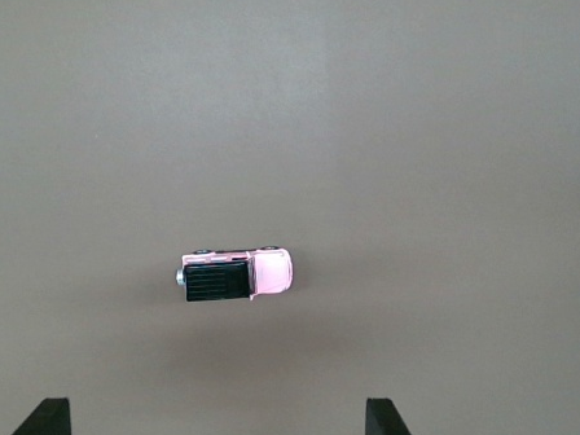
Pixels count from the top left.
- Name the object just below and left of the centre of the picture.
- It is a pink toy car with a black roof.
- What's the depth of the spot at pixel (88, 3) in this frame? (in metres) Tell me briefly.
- Somewhere near 0.543 meters.
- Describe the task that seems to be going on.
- The open gripper seems to be positioned above a surface, possibly to pick up the toy car.
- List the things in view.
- Toy car, two gripper fingers, plain grey surface.
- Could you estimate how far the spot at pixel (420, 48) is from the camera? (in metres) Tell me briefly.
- Close to 0.581 meters.
